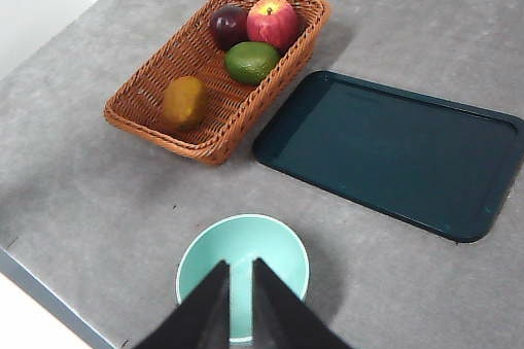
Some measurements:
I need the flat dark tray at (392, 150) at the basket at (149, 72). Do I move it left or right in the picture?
left
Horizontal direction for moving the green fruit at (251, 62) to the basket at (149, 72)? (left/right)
left
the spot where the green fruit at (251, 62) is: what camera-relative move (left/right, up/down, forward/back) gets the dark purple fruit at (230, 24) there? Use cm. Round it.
right: 3 centimetres, down: 6 centimetres and back: 5 centimetres
